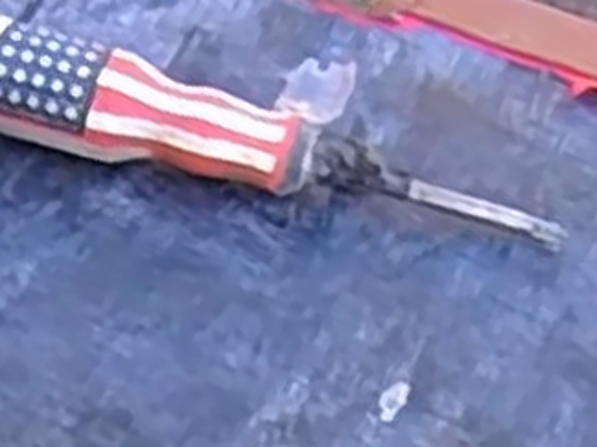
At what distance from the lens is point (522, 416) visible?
39.1cm

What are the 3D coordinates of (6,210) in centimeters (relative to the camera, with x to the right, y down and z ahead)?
(-8.8, -0.4, 43.3)

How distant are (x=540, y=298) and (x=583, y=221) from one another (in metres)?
0.037

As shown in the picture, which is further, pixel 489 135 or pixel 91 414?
pixel 489 135

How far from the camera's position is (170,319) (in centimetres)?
40.7

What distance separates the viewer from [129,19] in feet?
1.669

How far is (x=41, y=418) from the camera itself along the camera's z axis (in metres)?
0.381

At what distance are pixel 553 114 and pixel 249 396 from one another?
0.516ft

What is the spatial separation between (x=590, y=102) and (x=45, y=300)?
0.646ft

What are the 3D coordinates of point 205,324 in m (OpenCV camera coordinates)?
(-0.026, 0.029, 0.407)

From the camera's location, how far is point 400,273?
428 mm

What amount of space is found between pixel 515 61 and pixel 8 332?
203 mm

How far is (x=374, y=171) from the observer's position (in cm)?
43.6

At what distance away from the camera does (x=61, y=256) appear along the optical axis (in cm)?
42.2

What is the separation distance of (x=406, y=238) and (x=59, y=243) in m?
0.104

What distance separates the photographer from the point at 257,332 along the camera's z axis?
1.334ft

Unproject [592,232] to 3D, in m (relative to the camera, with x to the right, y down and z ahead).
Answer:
(0.091, 0.003, 0.442)

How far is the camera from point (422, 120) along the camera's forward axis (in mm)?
475

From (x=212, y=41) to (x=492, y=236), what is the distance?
0.128m
